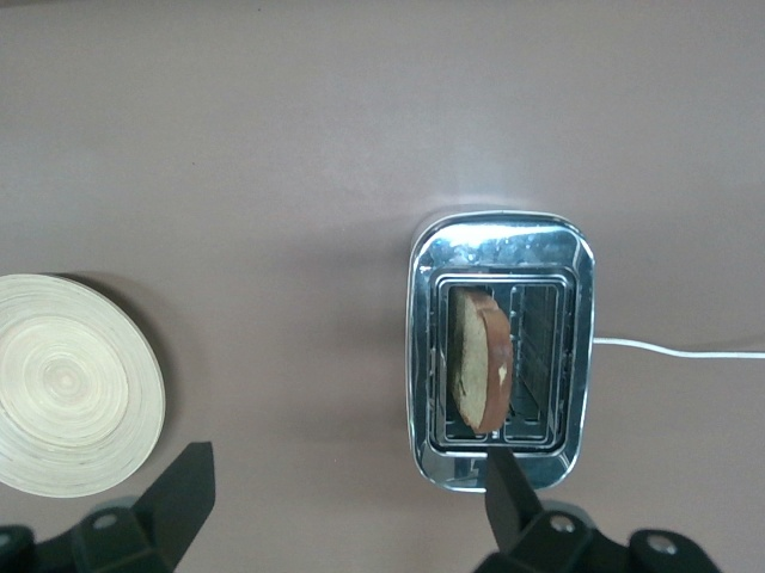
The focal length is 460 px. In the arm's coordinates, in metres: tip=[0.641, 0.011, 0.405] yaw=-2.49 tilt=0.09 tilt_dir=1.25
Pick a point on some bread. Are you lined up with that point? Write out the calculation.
Bread: at (479, 373)
Going straight down, the gripper lands at: (397, 282)
Gap right in the image: about 0.070 m
Gap up in the image: about -0.038 m
Image right, in the arm's axes = (cos(yaw), sin(yaw)) = (cos(-2.49), sin(-2.49)) = (-0.795, -0.606)
Image up, in the arm's axes = (-sin(yaw), cos(yaw)) = (0.606, -0.795)
Move = gap right * image right + gap up * image up = 0.070 * (-0.795, -0.606) + (-0.038) * (0.606, -0.795) = (-0.079, -0.012) m
Goal = tip + move = (0.641, 0.011) + (-0.079, -0.012) = (0.562, -0.001) m
Distance to move = sqrt((-0.079)^2 + (-0.012)^2) = 0.080 m
Lined up (within 0.02 m)? 0.080 >= 0.02, so no
